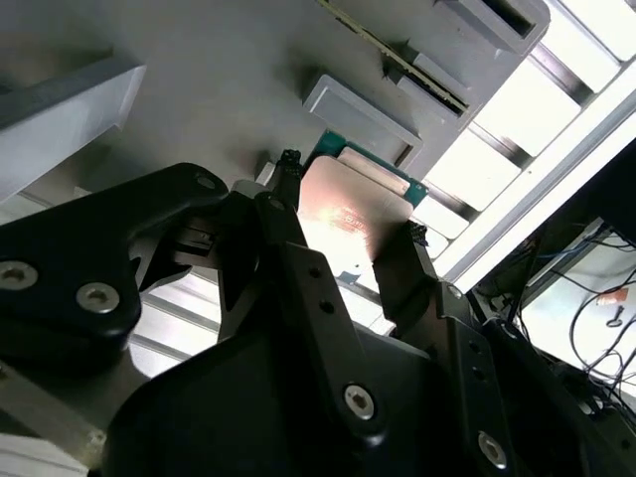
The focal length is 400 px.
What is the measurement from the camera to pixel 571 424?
83 millimetres

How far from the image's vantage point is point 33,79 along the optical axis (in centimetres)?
17.6

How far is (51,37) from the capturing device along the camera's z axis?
16.8cm

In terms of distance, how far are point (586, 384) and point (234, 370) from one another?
1.864 metres

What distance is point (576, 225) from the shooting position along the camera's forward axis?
42.62 inches

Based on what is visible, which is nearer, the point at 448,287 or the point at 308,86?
the point at 448,287

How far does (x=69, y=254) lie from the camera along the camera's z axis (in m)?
0.068

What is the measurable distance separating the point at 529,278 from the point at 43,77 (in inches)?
45.39

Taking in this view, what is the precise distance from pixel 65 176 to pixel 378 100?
0.536 feet

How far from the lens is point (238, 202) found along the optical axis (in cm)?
11.3

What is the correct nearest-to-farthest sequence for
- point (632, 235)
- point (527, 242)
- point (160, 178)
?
point (160, 178) < point (632, 235) < point (527, 242)

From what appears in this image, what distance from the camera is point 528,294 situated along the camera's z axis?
119.4 centimetres

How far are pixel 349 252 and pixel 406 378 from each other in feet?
0.247

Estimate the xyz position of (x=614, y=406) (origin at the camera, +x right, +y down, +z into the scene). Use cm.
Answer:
(118.4, 67.6, 154.8)

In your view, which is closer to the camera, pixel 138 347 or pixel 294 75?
pixel 294 75

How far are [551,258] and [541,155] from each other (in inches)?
38.46

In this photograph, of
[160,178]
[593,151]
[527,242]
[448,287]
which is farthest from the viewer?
[527,242]

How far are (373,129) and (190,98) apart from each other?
8.6 cm

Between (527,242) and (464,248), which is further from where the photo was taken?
(527,242)

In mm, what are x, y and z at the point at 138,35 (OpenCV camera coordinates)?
(-76, -87, 168)

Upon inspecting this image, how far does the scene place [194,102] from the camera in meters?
0.183

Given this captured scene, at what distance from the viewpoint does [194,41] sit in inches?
6.67

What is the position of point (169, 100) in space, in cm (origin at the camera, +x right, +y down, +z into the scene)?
(-6.8, -6.3, 18.3)
